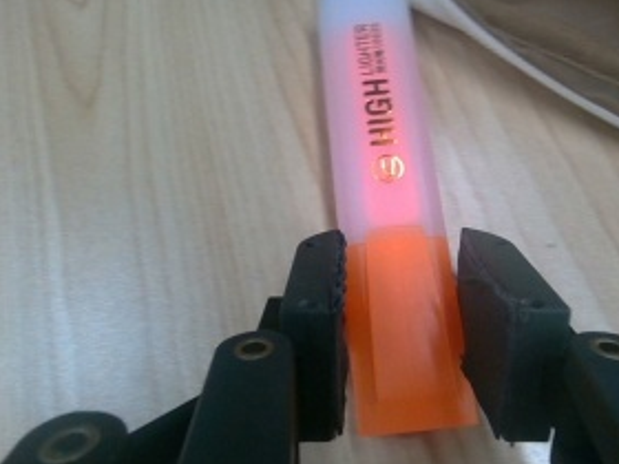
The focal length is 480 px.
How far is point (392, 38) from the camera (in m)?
0.108
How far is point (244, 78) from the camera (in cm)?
13.7
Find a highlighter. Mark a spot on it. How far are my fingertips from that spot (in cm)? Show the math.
Where the fingertips would meet: at (397, 270), depth ≈ 11.2 cm
Highlighter: at (414, 396), depth ≈ 7.9 cm
Ahead = object depth - fingertip depth = 7.9 - 11.2 = -3.3 cm
Right of the fingertips ≈ 0.0 cm
Down from the fingertips ≈ 1.9 cm
Straight-line distance = √(ahead² + right² + down²) = √((-3.3)² + 0.0² + 1.9²) = 3.8 cm
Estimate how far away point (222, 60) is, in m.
0.140
